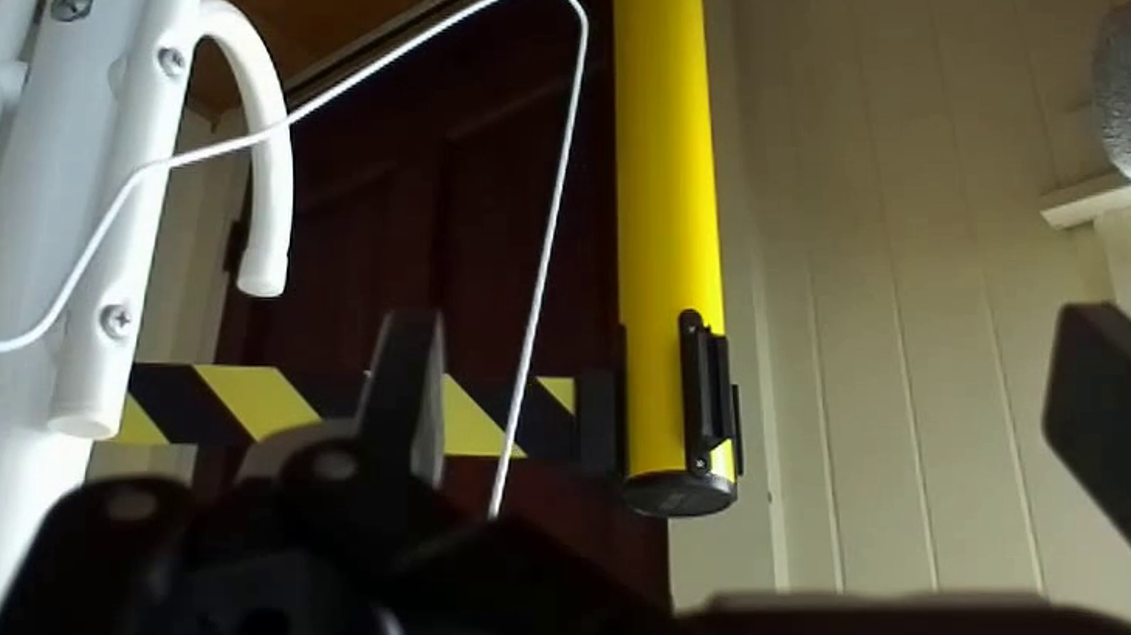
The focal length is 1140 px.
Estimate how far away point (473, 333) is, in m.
1.52
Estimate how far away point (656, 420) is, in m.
0.64
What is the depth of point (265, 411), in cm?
65.2
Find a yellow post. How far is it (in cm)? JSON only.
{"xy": [679, 474], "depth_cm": 62.4}
